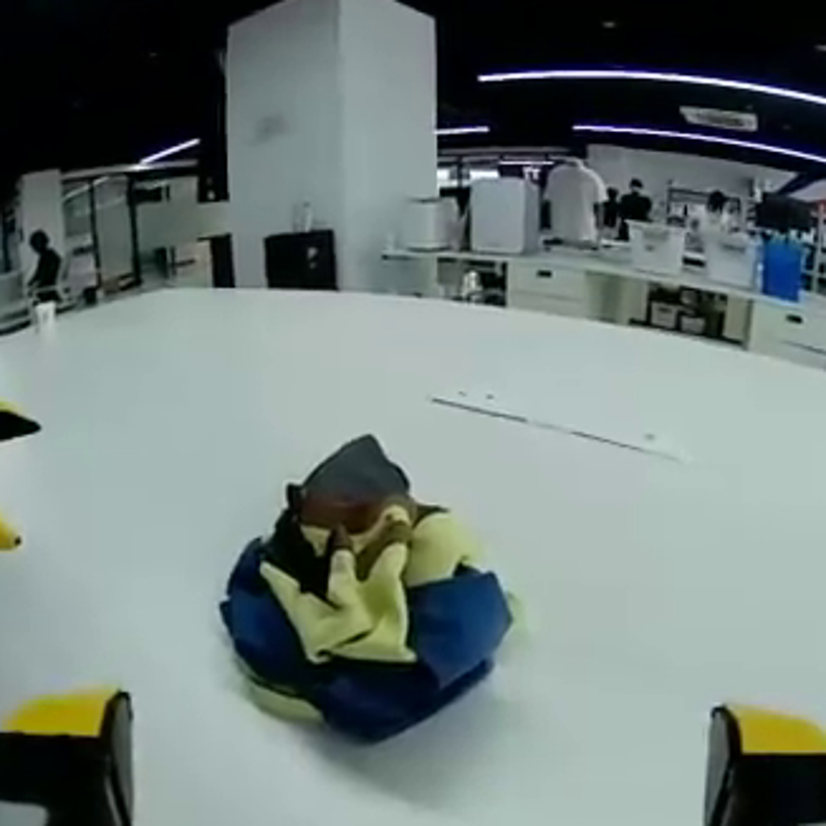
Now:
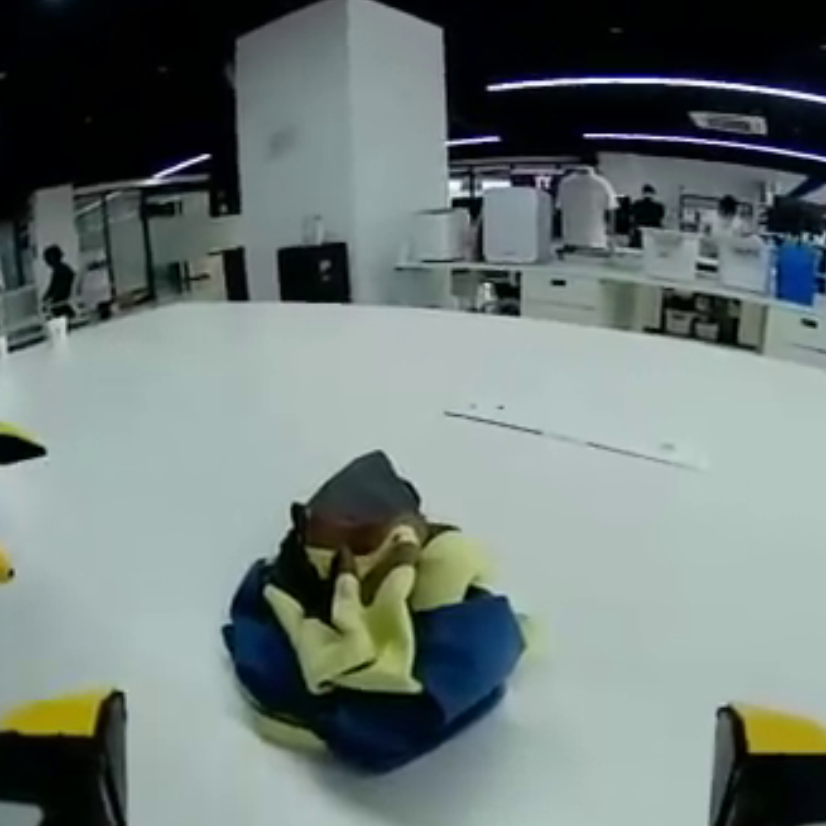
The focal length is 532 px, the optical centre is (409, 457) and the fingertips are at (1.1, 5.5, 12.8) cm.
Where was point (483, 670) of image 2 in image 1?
[473, 642]
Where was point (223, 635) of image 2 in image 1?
[220, 611]
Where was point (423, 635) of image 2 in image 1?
[415, 608]
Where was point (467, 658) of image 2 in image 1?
[457, 630]
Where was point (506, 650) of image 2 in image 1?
[494, 624]
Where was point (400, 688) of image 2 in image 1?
[395, 657]
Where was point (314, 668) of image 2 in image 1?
[312, 638]
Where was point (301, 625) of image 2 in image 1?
[298, 600]
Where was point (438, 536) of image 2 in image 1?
[427, 517]
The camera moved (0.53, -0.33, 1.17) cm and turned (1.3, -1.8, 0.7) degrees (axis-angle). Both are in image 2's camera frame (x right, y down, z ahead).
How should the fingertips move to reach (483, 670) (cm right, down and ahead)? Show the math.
In image 1: (473, 642)
Lens distortion: too large to triangulate
Depth ≈ 19.7 cm
Right of the camera ≈ 2.9 cm
Down from the camera ≈ 8.4 cm
Offset = (right, down, depth) − fingertips = (2.9, 8.4, 19.7) − (1.1, 5.5, 12.8) = (1.8, 2.9, 6.9) cm
Between the fingers? no
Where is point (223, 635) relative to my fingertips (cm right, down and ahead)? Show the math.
In image 1: (220, 611)
Lens distortion: too large to triangulate
Depth ≈ 27.8 cm
Right of the camera ≈ -10.6 cm
Down from the camera ≈ 10.1 cm
Offset = (right, down, depth) − fingertips = (-10.6, 10.1, 27.8) − (1.1, 5.5, 12.8) = (-11.7, 4.6, 15.0) cm
Between the fingers? no
